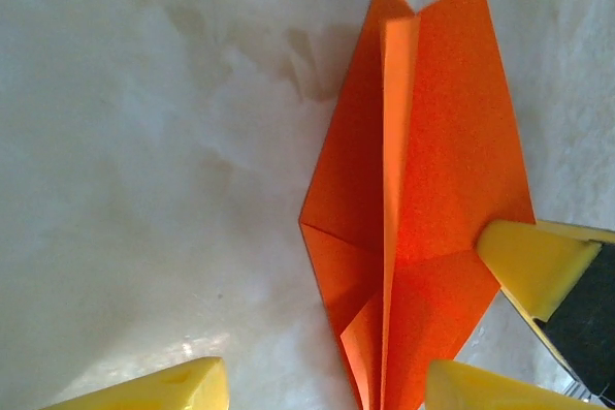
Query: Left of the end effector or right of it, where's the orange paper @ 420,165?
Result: right
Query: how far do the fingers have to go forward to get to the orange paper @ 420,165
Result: ~3.3 inches
